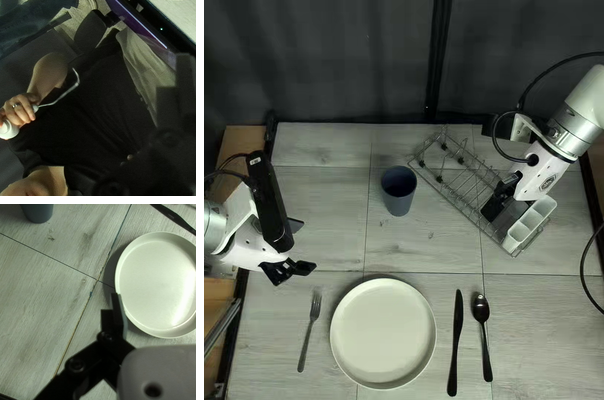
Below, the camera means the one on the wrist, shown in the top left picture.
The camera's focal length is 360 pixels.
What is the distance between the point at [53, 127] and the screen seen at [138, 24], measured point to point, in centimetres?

Roughly 64.9cm in a straight line.

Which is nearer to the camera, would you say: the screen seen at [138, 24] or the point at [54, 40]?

The screen seen at [138, 24] is nearer the lens.

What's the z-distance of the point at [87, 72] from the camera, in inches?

Estimated at 48.7in.

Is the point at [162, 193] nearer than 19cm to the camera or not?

Yes

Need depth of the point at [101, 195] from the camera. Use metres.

0.102m from the camera.

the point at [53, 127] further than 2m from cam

No

